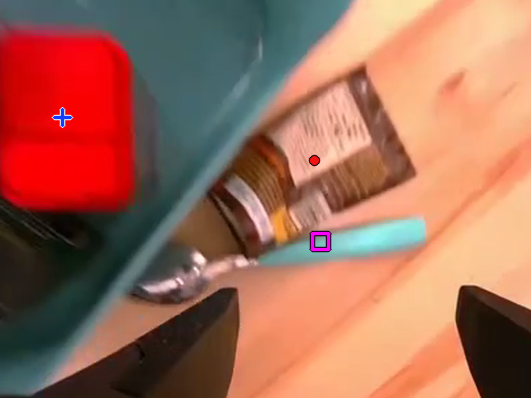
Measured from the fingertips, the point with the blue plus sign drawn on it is 127 mm away.
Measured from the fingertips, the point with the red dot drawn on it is 156 mm away.
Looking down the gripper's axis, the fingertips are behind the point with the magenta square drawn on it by 145 mm.
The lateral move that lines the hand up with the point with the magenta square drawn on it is 4 mm left.
